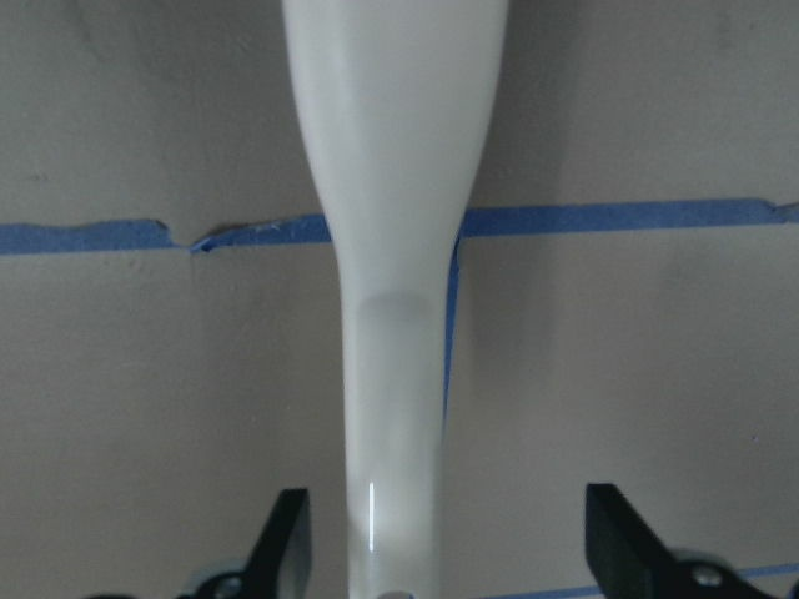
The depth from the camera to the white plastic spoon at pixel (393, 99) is ten centimetres.
